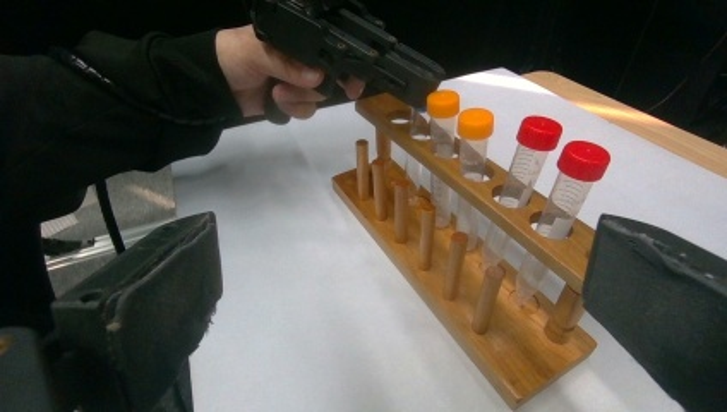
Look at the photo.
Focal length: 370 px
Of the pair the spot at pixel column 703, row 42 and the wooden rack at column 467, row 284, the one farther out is the spot at pixel column 703, row 42.
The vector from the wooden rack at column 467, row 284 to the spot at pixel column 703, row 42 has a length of 1396 millimeters.
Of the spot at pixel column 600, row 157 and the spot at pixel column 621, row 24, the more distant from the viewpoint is the spot at pixel column 621, row 24.
